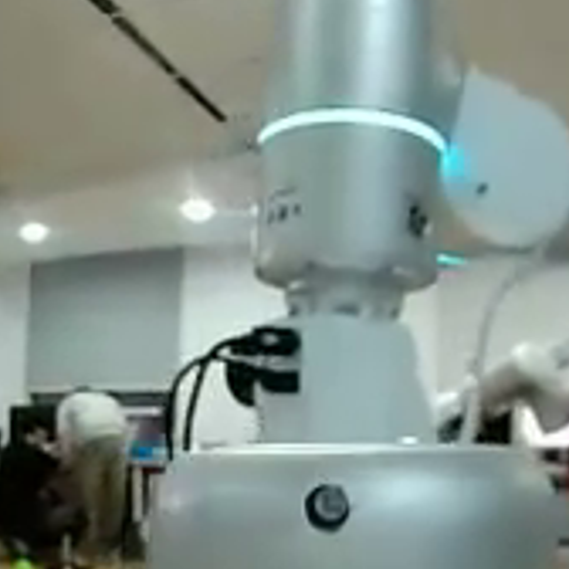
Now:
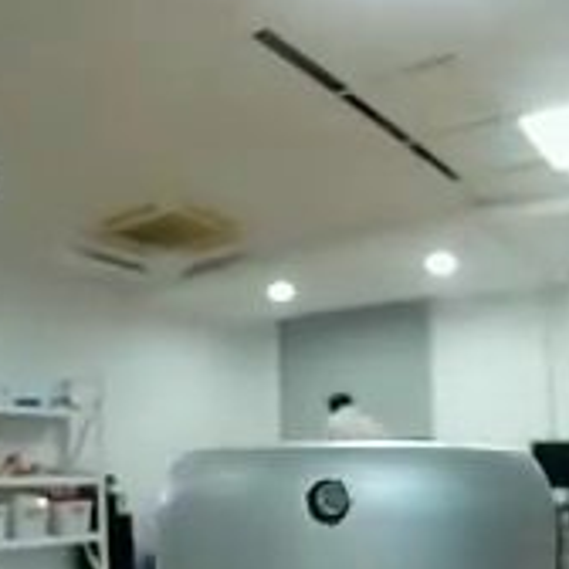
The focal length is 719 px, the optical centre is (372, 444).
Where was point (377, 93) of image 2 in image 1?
[150, 18]
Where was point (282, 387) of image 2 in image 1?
[30, 335]
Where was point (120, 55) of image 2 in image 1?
out of view
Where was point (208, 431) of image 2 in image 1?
out of view
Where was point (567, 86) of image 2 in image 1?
hidden
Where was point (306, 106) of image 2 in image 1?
[75, 28]
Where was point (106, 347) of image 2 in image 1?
out of view
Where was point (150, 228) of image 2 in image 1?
out of view
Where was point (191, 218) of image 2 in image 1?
out of view
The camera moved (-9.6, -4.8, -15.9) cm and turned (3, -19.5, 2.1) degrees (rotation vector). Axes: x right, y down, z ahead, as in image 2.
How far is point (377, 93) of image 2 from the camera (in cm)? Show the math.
Match in image 1: (150, 18)
Lens distortion: too large to triangulate
Depth by eye ~ 285.3 cm
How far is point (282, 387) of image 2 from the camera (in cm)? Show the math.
Match in image 1: (30, 335)
Lens distortion: too large to triangulate
Depth by eye ~ 634.1 cm
